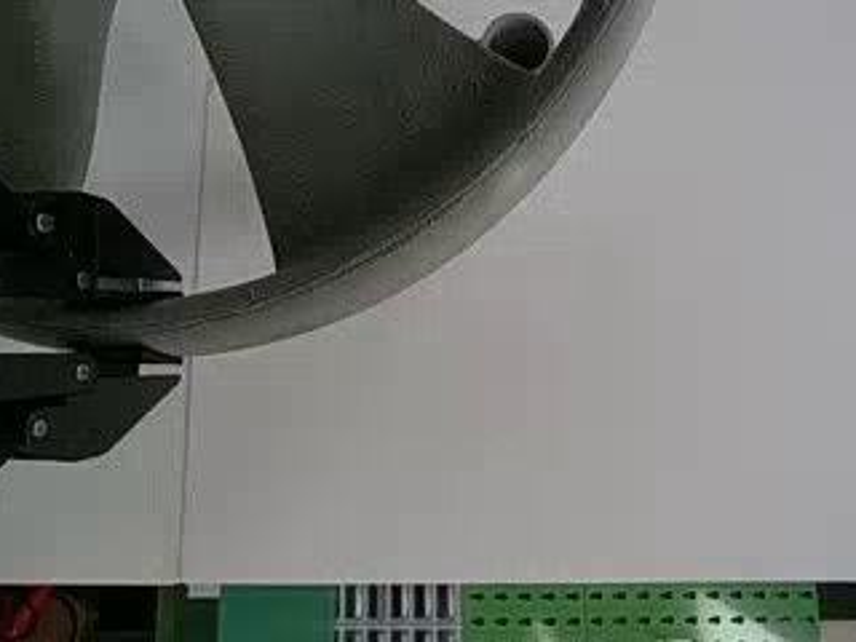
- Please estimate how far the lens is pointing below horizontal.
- 82 degrees
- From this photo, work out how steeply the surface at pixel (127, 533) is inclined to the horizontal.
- 0 degrees
